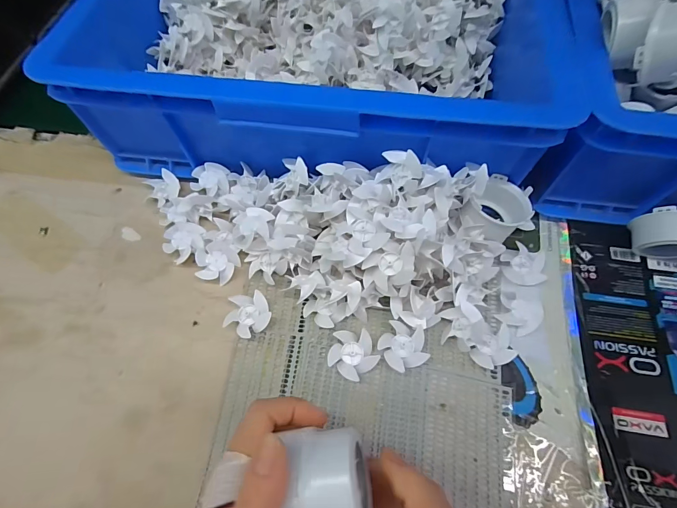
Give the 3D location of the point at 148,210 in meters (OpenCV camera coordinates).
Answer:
(-0.191, -0.043, 0.358)

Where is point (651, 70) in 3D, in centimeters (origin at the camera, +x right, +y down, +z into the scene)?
(22.0, -12.8, 25.7)

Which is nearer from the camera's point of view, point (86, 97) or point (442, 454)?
point (442, 454)

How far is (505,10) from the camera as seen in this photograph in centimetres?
38.1

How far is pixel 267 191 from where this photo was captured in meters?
0.335

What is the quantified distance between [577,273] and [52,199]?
0.519m

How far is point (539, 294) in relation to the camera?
0.310 m

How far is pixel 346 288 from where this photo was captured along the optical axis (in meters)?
0.290

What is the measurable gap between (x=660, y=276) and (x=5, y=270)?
0.600 m

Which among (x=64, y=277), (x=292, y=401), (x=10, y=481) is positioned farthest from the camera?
(x=64, y=277)

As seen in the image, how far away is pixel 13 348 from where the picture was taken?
0.299 meters

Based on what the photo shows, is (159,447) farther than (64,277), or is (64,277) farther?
(64,277)

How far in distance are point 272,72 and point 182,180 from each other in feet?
0.482

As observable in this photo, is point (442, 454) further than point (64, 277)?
No

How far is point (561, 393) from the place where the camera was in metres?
0.284

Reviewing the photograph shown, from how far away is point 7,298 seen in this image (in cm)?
31.6

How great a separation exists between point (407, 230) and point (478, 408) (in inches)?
5.93

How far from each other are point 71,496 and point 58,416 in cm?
6.0

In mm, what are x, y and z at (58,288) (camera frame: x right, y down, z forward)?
(-257, 32, 325)

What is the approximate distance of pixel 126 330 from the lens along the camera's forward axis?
1.010 feet

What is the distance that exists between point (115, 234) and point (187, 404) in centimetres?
18.5

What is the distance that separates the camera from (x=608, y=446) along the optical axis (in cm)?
26.5

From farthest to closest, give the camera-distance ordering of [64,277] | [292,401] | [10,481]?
[64,277] → [10,481] → [292,401]
